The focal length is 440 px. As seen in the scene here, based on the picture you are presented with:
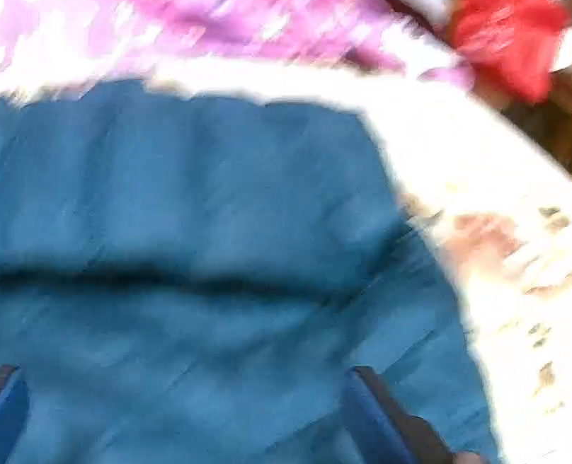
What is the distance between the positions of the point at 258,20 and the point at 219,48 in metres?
0.113

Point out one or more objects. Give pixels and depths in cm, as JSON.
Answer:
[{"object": "teal puffer jacket", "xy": [175, 247], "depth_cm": 21.4}, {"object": "red bag", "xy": [511, 35], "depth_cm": 91.1}]

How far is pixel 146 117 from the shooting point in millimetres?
269

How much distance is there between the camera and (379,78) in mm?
707

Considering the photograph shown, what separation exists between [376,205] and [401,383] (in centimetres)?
10.7

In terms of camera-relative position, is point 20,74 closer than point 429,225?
No

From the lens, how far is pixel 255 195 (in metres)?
0.243

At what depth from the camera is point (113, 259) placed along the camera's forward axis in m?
0.204

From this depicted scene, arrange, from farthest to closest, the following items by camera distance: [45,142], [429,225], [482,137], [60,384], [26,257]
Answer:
1. [482,137]
2. [429,225]
3. [45,142]
4. [26,257]
5. [60,384]

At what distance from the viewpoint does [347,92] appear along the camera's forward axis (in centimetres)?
61.0

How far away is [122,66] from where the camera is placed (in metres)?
0.622

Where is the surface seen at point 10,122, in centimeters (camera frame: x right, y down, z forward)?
(-17.8, -7.7, 24.3)

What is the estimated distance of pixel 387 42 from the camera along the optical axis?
2.860 feet

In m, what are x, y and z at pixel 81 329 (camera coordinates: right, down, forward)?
(-0.095, 0.046, 0.186)

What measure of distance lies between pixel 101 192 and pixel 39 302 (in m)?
0.070

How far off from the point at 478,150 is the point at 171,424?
1.649ft

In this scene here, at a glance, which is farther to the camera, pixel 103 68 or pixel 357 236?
pixel 103 68

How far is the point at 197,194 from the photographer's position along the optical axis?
23.6 cm
